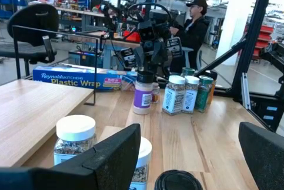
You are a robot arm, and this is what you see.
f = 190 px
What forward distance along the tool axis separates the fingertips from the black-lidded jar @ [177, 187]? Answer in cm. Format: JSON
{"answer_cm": 5.0}
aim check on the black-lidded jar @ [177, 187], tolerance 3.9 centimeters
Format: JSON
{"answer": false}
